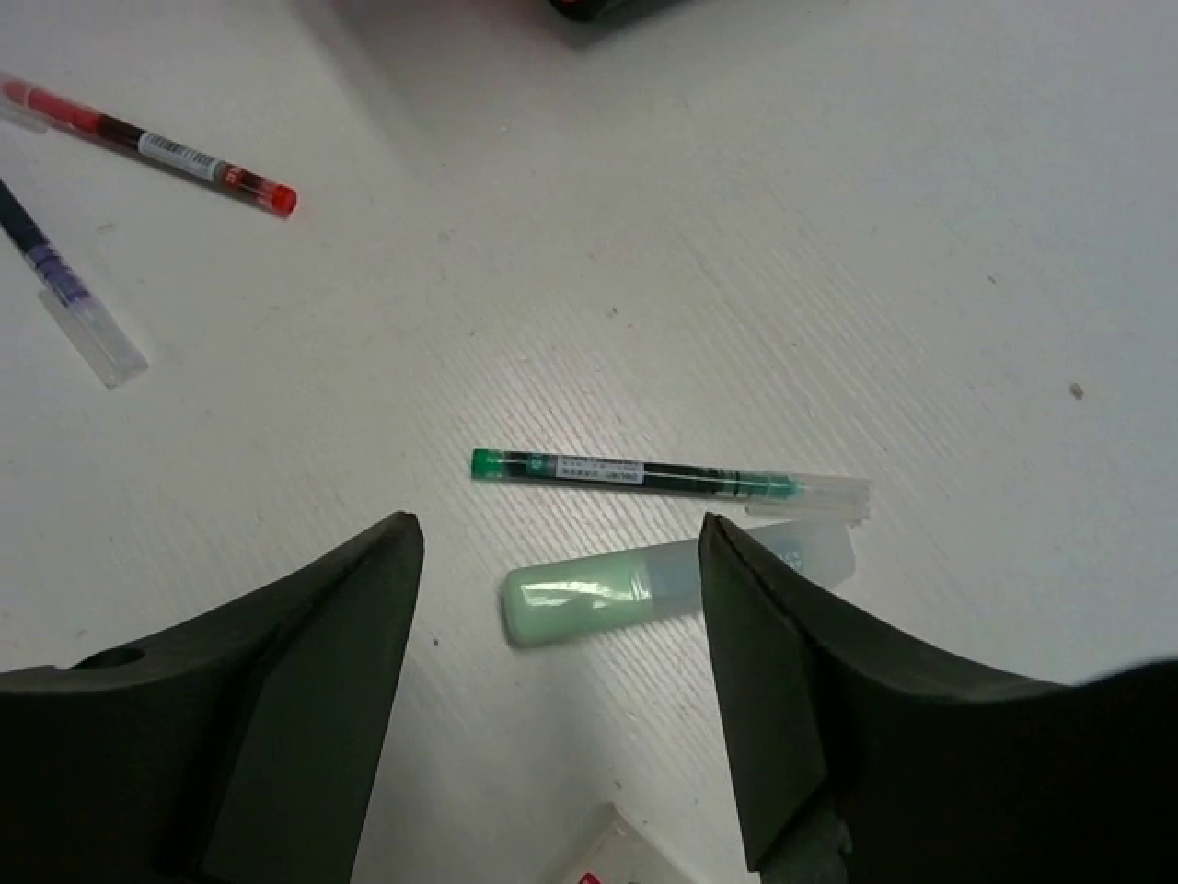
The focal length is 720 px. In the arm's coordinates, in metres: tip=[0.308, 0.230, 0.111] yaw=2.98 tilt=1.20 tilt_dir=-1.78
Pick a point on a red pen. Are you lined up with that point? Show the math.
Red pen: at (63, 111)
Where the gripper would land if it went straight down: (540, 586)
Error right in the image: about -0.183 m
Error up in the image: about 0.174 m
Image right, in the arm's axes = (cos(yaw), sin(yaw)) = (cos(2.98), sin(2.98)) = (-0.987, 0.161)
Image up, in the arm's axes = (-sin(yaw), cos(yaw)) = (-0.161, -0.987)
Move = error right * image right + error up * image up = -0.183 * (-0.987, 0.161) + 0.174 * (-0.161, -0.987) = (0.153, -0.201) m
New position = tip + move = (0.308, 0.230) + (0.153, -0.201) = (0.461, 0.029) m
Length of the move = sqrt(0.153^2 + (-0.201)^2) = 0.253 m
Lined up (within 0.02 m)? 0.253 >= 0.02, so no
